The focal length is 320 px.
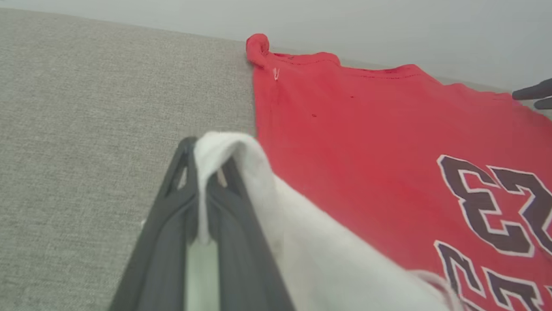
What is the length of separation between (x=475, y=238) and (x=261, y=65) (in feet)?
0.711

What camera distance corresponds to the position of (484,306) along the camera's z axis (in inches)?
7.73

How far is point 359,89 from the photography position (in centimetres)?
34.1

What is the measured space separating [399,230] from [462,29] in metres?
0.537

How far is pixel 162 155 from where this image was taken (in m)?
0.201

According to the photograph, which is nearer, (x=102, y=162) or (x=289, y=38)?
(x=102, y=162)

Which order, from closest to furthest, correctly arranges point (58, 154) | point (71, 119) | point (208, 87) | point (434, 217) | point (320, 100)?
point (58, 154)
point (71, 119)
point (434, 217)
point (208, 87)
point (320, 100)

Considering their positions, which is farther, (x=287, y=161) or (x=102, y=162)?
(x=287, y=161)

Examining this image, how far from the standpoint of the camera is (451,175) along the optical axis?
272 mm

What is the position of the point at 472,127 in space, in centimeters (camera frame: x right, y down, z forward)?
(18.9, -2.9, 34.1)

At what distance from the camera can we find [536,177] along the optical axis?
0.304 m

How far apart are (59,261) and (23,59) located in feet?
0.663

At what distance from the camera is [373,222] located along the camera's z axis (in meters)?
0.213

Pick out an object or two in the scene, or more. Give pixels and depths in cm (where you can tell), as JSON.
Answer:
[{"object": "garment", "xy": [357, 132], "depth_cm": 28.0}, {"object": "white cloth", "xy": [325, 282]}]

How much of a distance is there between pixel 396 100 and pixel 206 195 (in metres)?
0.305

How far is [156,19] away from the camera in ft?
1.669

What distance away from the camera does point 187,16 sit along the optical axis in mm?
513

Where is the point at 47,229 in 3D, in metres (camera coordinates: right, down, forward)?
(-0.115, 0.039, 0.147)
